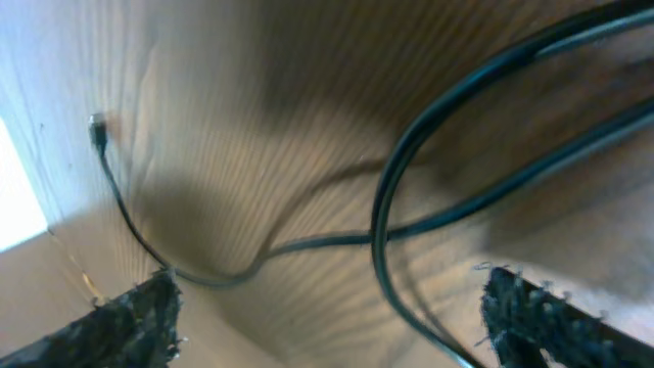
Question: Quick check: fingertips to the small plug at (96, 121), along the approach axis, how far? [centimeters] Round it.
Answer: 18 centimeters

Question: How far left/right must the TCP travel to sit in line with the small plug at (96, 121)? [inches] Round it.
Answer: 7 inches left

